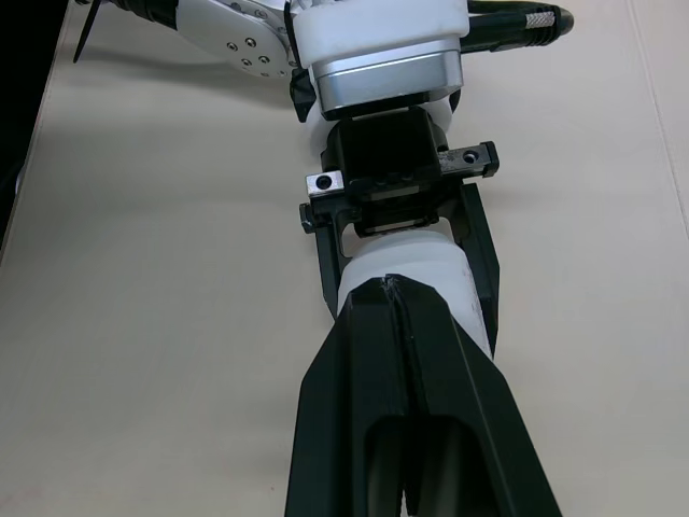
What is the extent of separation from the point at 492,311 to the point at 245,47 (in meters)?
0.197

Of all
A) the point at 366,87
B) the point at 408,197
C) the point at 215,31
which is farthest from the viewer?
the point at 215,31

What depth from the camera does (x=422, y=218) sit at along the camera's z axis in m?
0.180

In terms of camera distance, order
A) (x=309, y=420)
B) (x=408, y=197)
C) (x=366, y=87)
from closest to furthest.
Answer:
1. (x=309, y=420)
2. (x=366, y=87)
3. (x=408, y=197)

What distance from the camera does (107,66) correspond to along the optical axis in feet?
0.889

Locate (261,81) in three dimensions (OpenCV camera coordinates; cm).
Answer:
(-5.8, -11.8, 27.6)

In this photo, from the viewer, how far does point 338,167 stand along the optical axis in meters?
0.158

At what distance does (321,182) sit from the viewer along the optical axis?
0.160m

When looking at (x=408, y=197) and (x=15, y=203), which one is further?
(x=15, y=203)

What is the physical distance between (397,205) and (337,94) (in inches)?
2.39

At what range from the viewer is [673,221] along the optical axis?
10.08 inches

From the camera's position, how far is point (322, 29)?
10.8 cm

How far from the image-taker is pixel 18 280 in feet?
0.769

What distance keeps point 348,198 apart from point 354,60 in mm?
54

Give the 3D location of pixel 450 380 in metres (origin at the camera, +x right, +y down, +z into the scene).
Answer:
(0.015, 0.018, 0.061)

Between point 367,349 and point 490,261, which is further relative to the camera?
point 490,261

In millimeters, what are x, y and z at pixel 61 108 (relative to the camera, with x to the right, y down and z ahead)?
(-182, -96, 263)

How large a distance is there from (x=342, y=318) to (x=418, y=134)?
95mm

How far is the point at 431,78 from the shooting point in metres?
0.116

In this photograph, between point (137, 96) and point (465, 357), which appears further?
point (137, 96)

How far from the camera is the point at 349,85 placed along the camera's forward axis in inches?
4.61

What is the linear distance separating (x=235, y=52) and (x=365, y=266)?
18.2cm

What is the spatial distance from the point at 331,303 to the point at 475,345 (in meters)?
0.091
